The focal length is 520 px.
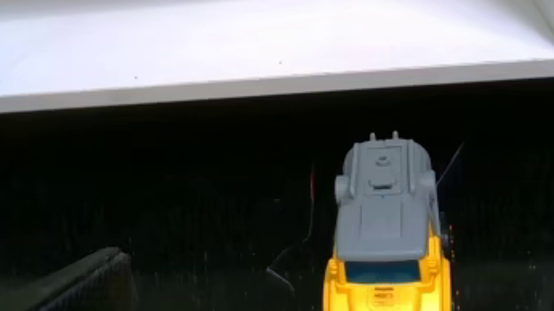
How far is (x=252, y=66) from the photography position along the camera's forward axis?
1.060 ft

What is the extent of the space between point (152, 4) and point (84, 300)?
39.5cm

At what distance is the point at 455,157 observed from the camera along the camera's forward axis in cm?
36.9

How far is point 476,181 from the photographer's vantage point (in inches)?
13.52

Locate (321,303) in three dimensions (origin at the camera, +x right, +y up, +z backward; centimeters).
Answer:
(2.5, -8.1, -28.8)

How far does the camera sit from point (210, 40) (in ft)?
1.204

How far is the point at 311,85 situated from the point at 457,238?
0.127 metres

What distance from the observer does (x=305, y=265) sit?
31.4 centimetres

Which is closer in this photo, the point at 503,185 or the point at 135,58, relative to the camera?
the point at 503,185

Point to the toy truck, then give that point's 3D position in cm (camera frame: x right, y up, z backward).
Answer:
(389, 260), at (4.8, -4.4, -21.6)

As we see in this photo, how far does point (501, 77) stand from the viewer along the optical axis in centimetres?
28.4

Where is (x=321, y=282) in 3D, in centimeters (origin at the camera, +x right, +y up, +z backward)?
(2.6, -7.2, -29.9)

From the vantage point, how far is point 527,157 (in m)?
0.353

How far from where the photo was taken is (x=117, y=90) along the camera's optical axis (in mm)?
333

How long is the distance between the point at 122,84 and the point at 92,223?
0.109m

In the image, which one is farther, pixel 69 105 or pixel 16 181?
pixel 16 181

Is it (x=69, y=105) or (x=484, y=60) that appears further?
(x=69, y=105)

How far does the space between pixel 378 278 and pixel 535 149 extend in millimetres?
206
